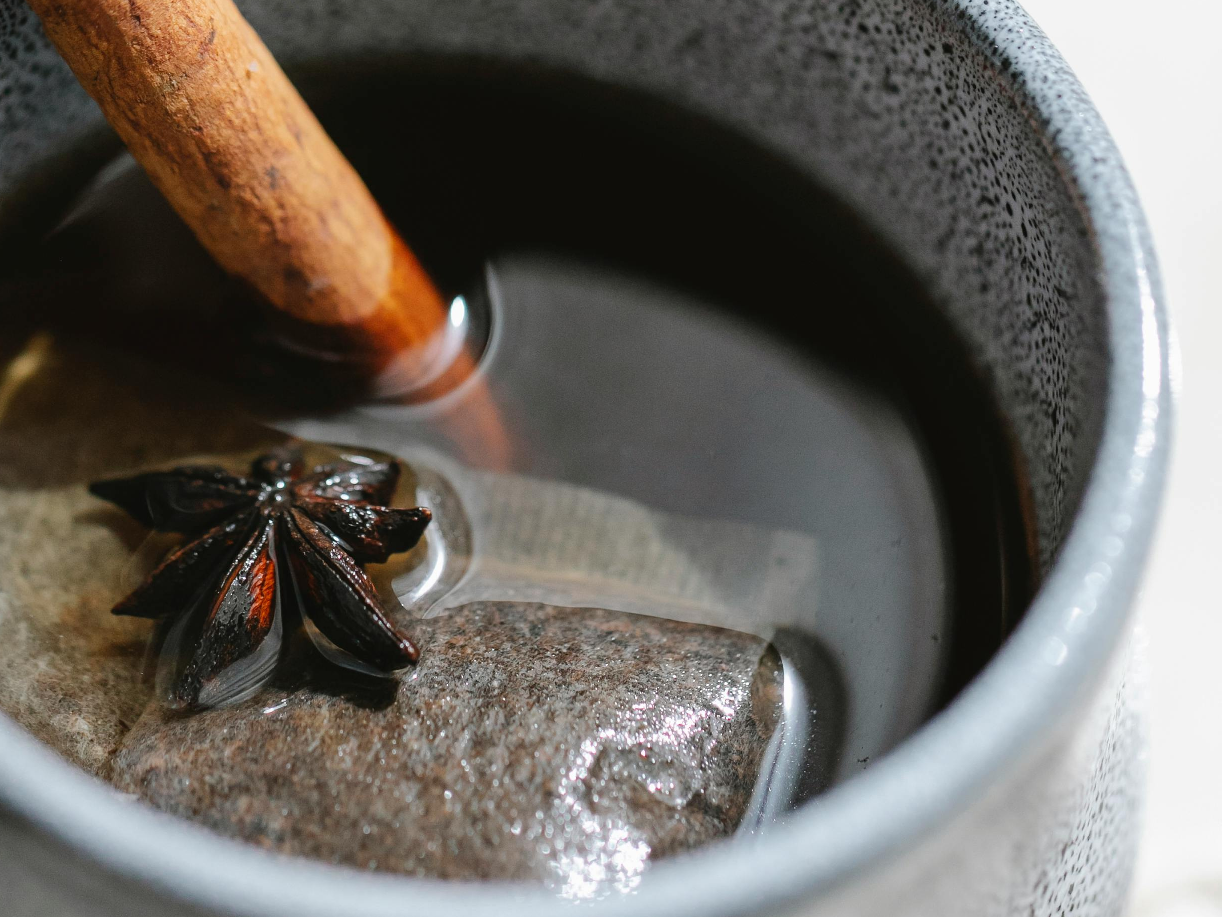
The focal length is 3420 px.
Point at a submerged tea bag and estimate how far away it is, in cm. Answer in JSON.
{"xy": [430, 760], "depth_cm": 20.5}
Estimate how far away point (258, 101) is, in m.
0.225
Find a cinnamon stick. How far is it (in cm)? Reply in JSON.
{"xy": [191, 71], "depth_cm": 22.0}
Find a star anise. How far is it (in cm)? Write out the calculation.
Pixel: (270, 563)
Edges: (111, 609), (417, 541)
Size in pixels = sqrt((417 - 111)**2 + (609 - 541)**2) = 313 px
Real size ~ 2.0 cm
Depth = focal length * real size / size in pixels = 3420 * 2.0 / 313 = 21.9 cm
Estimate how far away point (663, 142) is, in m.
0.249
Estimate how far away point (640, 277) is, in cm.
24.7
